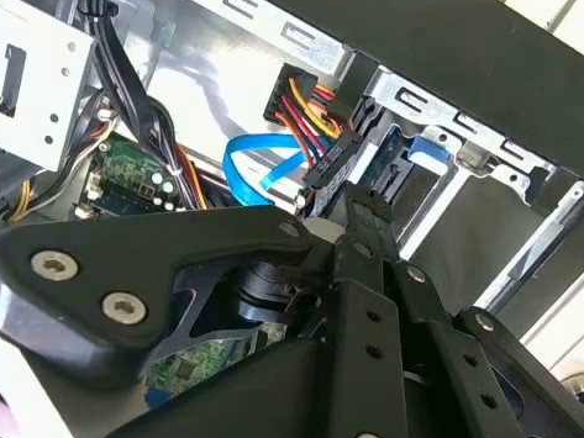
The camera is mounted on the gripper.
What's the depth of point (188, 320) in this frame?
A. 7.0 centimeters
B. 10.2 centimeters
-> B
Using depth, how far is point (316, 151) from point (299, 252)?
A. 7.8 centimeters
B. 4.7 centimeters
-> A
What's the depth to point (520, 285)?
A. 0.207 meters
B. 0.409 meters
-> A
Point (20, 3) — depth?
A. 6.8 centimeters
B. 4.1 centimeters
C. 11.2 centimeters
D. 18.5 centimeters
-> D
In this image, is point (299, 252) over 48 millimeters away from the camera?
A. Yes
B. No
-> A
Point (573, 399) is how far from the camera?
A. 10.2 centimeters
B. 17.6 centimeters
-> A
